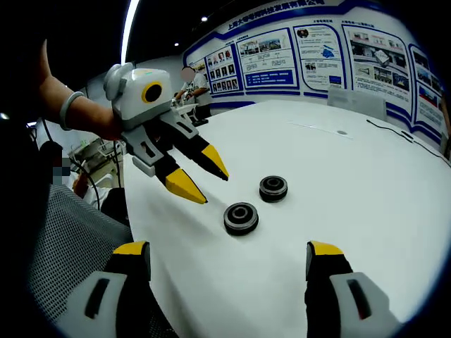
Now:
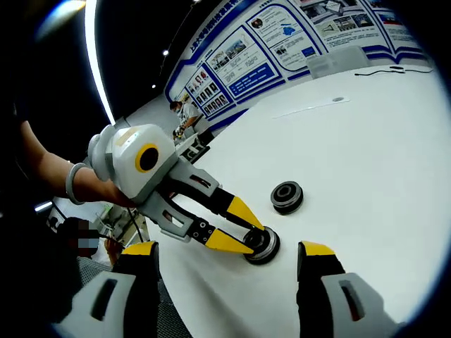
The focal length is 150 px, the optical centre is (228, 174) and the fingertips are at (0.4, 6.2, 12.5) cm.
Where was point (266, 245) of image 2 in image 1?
[247, 220]
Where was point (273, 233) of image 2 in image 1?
[255, 212]
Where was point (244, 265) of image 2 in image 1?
[218, 230]
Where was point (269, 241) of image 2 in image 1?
[251, 217]
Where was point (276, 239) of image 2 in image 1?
[256, 218]
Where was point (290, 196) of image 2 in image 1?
[277, 188]
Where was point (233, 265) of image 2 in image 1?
[206, 226]
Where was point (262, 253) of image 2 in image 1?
[240, 225]
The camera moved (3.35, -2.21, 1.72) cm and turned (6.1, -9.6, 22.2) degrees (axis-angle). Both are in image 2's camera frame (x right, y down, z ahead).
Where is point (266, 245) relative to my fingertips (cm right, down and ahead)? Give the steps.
Same point in image 1: (247, 220)
Lens distortion: too large to triangulate
Estimated depth ≈ 13.5 cm
Right of the camera ≈ 3.9 cm
Down from the camera ≈ 7.2 cm
From the fingertips = (right, down, depth) − fingertips = (3.9, 7.2, 13.5) − (0.4, 6.2, 12.5) = (3.5, 1.0, 1.0) cm
Is that point where the fingertips would close? maybe
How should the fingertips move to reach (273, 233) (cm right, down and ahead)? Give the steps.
Same point in image 1: (255, 212)
Lens distortion: small
With the camera's turn undone = (255, 212) rotated by (-6.1, 9.6, -22.2) degrees = (300, 212)
Disparity in x = 300 − 273 = 27 px
Pixels from centre = 300 − 228 = 72 px
Depth = (focal length × move right − pixels from centre × move ahead) ÷ disparity = (150 × 3.35 − 72 × 1.72) ÷ 27 = (502.5 − 123.84) ÷ 27 = 378.66 ÷ 27 = 14.0 cm
Right of the camera ≈ 4.6 cm
Down from the camera ≈ 6.1 cm
From the fingertips = (right, down, depth) − fingertips = (4.6, 6.1, 14.0) − (0.4, 6.2, 12.5) = (4.2, -0.1, 1.5) cm
Is that point where the fingertips would close? maybe
